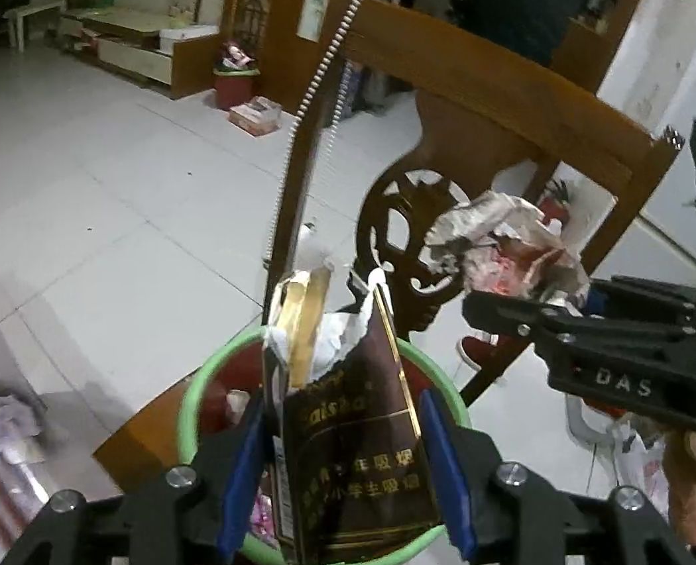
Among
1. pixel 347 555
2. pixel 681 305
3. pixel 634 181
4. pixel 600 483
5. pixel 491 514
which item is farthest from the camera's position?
pixel 600 483

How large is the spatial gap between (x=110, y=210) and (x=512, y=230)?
1.565 metres

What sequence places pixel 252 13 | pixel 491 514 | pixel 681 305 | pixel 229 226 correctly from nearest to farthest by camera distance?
pixel 491 514 → pixel 681 305 → pixel 229 226 → pixel 252 13

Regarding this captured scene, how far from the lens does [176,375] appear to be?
1.003 meters

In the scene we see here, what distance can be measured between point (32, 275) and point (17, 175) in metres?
0.730

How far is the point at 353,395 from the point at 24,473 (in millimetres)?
213

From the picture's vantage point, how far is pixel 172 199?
4.887 ft

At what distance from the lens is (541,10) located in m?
2.673

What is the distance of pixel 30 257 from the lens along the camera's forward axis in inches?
43.96

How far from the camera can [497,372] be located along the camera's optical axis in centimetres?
49.4

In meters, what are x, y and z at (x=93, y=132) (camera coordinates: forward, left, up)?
(1.727, 1.323, 0.796)

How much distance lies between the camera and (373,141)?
2193mm

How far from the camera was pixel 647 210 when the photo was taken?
38.31 inches

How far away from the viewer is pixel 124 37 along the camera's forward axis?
2044 millimetres

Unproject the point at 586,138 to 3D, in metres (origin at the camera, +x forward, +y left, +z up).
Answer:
(0.348, -0.243, 0.149)

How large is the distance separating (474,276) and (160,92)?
2590 mm

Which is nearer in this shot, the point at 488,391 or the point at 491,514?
the point at 491,514

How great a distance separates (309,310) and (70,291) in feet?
4.238

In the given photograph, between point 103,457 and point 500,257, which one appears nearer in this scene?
point 500,257

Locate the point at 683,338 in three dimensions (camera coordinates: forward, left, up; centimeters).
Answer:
(11.2, -12.4, -1.9)

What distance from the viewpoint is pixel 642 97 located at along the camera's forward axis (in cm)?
106.1

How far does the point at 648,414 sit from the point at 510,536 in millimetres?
79

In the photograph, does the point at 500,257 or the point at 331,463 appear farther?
the point at 500,257
